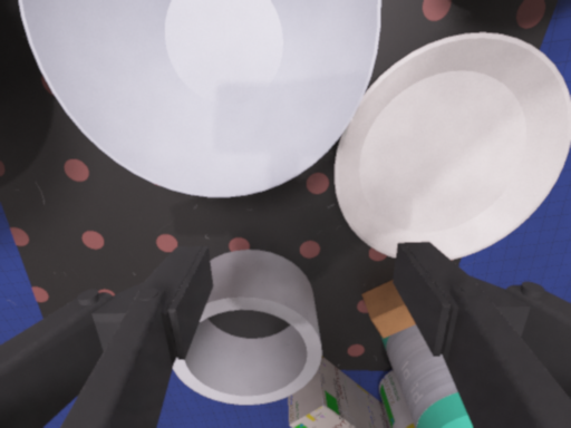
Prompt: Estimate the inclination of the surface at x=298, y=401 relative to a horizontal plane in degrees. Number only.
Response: 90

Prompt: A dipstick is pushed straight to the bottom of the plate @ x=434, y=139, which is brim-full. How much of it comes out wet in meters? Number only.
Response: 0.01

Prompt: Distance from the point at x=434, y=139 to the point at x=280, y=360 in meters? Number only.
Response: 0.18

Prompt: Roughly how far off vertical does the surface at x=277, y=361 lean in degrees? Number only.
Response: 0

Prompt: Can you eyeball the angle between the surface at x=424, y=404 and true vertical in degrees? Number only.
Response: 0

